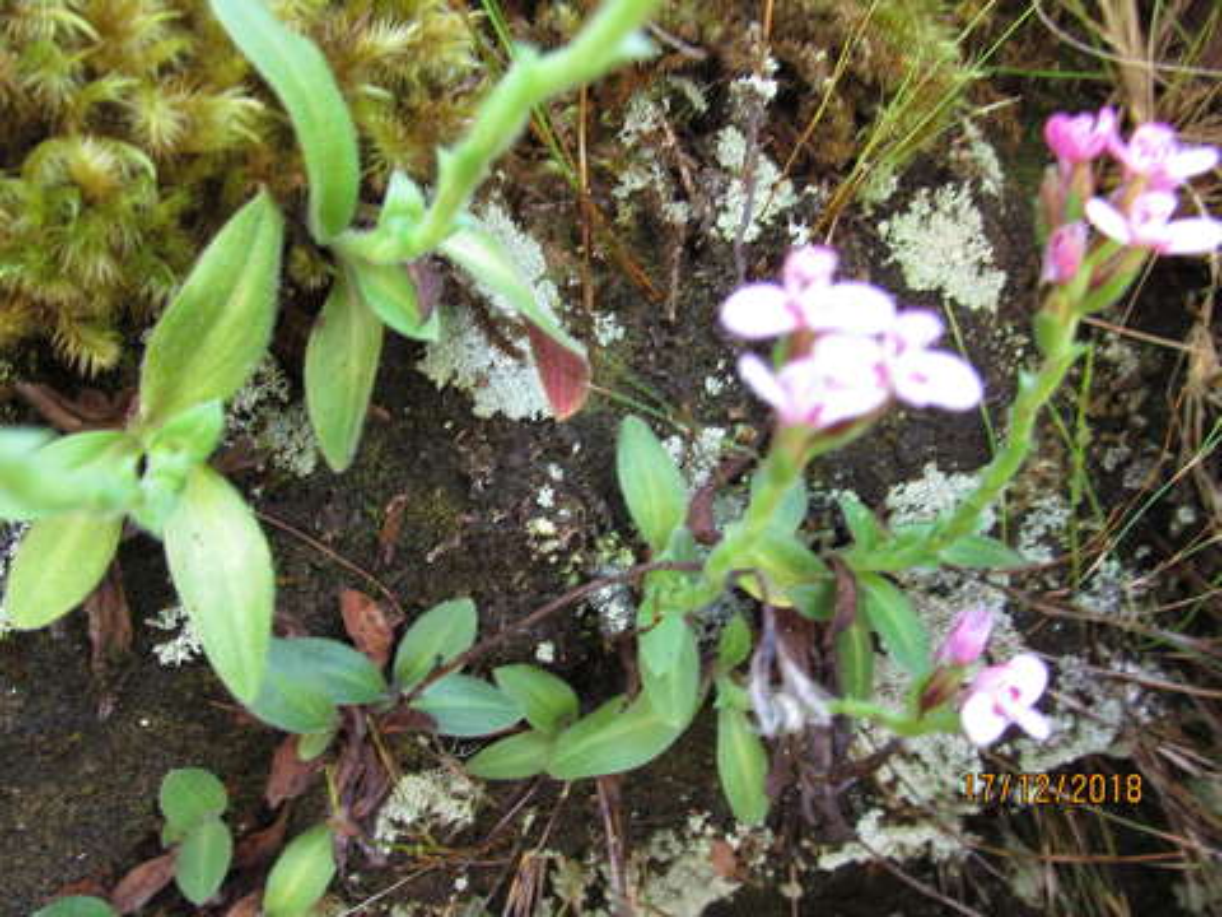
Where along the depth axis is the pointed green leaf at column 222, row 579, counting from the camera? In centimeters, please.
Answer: Approximately 18 centimeters
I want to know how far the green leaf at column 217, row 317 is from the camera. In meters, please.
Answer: Approximately 0.19 meters
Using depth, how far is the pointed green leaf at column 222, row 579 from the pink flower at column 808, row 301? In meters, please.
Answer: Approximately 0.07 meters
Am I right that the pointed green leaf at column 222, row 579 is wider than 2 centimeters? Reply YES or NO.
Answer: NO
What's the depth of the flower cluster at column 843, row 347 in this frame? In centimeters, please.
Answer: Approximately 16 centimeters
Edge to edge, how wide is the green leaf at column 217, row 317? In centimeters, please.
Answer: Approximately 1 centimeter
